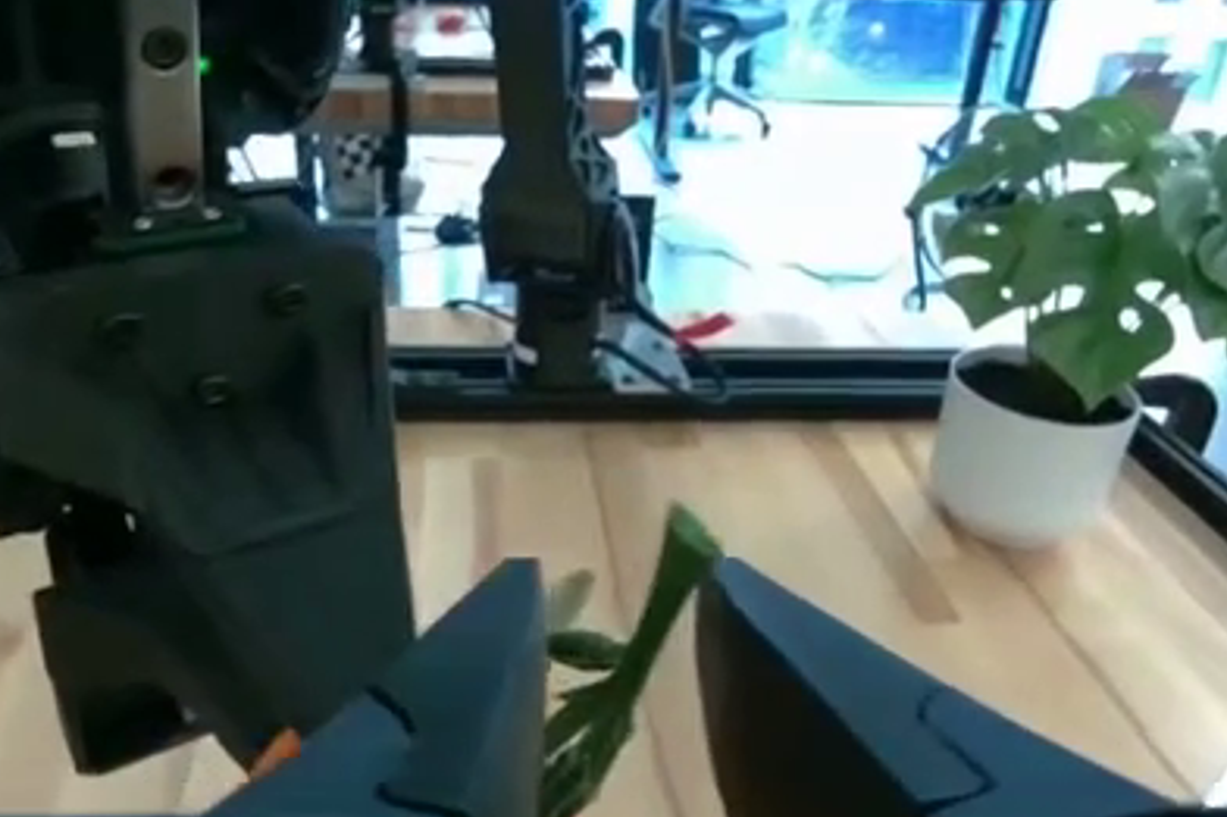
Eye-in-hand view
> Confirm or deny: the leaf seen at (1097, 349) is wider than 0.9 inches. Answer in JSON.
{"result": true}
